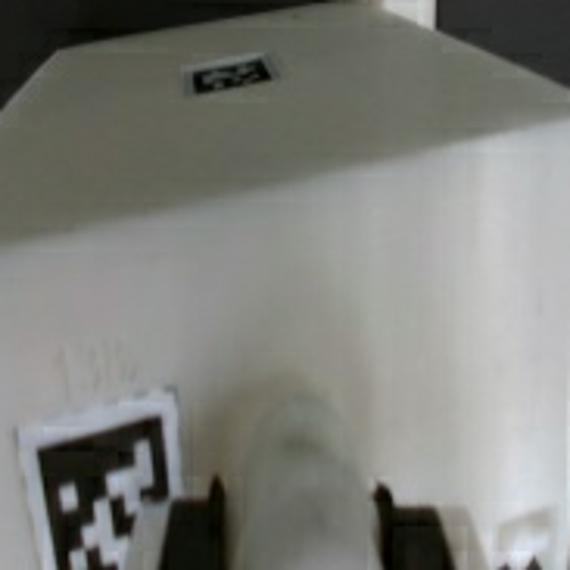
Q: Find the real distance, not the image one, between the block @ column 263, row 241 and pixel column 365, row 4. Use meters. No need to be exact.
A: The distance is about 0.13 meters.
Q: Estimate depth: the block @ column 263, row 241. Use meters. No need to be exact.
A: About 0.08 meters.
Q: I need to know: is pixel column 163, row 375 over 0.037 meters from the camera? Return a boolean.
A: true
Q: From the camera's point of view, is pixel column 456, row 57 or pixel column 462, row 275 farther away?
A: Pixel column 456, row 57 is further.
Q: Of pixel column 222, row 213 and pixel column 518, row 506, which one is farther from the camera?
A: Pixel column 518, row 506 is the more distant one.
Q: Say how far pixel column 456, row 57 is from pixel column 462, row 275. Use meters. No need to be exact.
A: Looks like 0.04 meters.
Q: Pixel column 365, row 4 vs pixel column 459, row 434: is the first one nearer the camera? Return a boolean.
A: false
